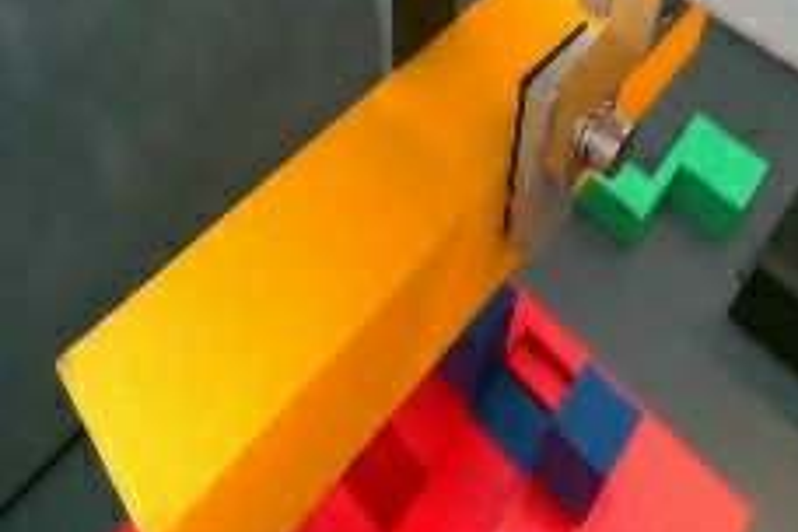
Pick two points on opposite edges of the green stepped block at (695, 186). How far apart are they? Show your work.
True span ≈ 11.9 cm
Edges: (615, 236), (755, 150)
Span in the image = √((755 - 615)² + (236 - 150)²) = 164 px
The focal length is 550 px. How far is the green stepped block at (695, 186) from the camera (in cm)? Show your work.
Distance from the camera = focal length × true span / span in the image = 550 × 11.9 / 164 = 39.9 cm
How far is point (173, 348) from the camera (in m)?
0.111
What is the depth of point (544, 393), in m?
0.312
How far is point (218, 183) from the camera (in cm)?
37.8
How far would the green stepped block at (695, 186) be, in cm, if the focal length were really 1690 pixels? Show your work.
Distance from the camera = focal length × true span / span in the image = 1690 × 11.9 / 164 = 122.6 cm
